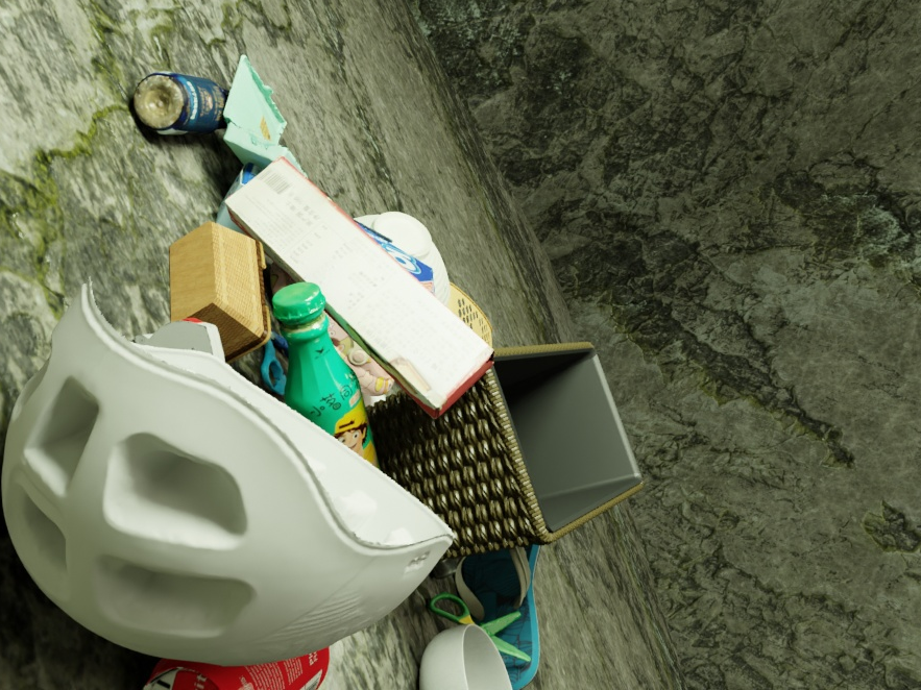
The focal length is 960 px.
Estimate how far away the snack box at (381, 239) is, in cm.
96.1
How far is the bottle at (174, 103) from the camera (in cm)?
91.8
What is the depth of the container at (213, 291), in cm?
80.7
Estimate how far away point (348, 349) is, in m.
0.978
